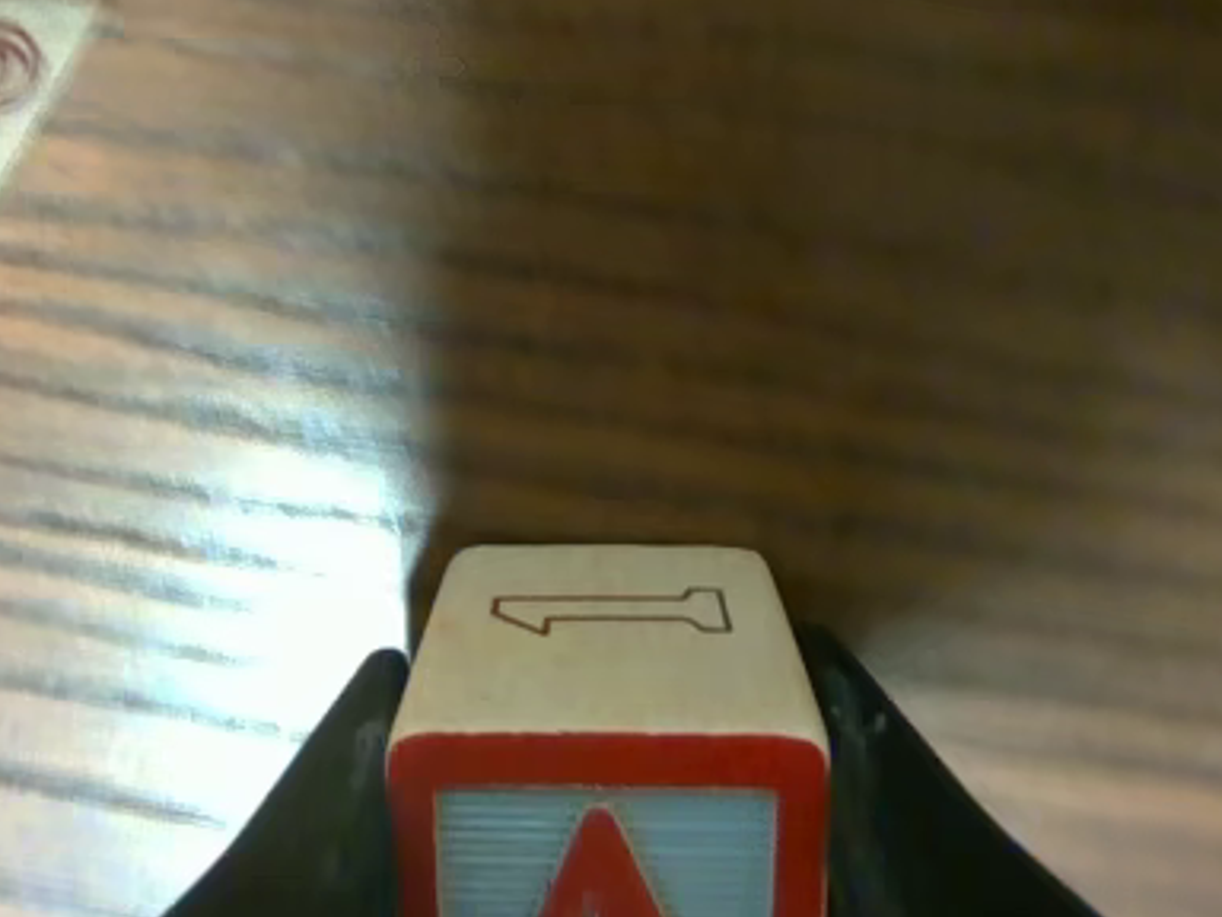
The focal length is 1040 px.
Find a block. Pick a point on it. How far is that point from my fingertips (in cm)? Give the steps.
Where the fingertips would meet: pixel (570, 731), depth ~ 9.5 cm
Block: pixel (606, 765), depth ~ 7.0 cm
Forward = object depth - fingertip depth = 7.0 - 9.5 = -2.5 cm
Right of the fingertips ~ 0.2 cm
Down from the fingertips ~ -0.7 cm
Straight-line distance = sqrt(forward**2 + right**2 + down**2) = sqrt((-2.5)**2 + 0.2**2 + (-0.7)**2) = 2.6 cm
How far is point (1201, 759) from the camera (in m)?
0.100
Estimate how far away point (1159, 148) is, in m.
0.085
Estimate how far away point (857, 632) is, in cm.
9.8
